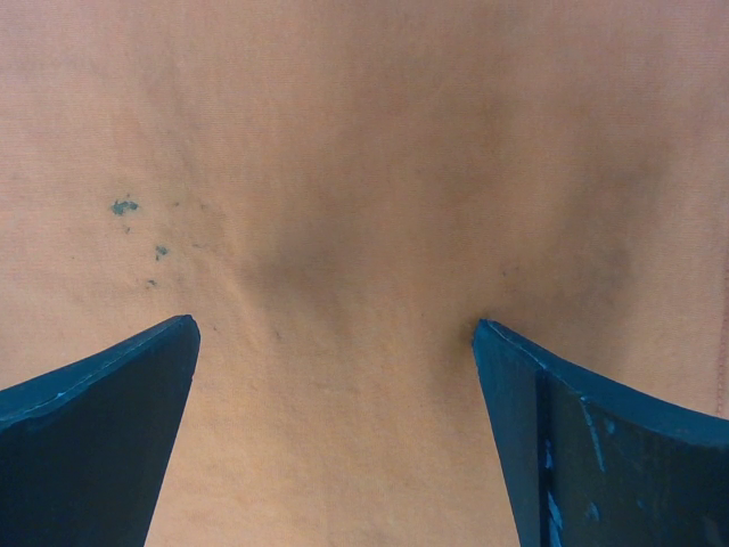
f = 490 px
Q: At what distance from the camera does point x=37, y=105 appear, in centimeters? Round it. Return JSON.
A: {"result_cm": 17}
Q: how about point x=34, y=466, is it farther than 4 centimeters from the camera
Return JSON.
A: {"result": true}
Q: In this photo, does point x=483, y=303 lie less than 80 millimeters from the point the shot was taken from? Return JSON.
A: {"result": false}
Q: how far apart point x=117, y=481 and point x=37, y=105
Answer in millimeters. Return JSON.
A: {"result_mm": 140}
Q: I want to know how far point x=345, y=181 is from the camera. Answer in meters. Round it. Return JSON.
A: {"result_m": 0.15}
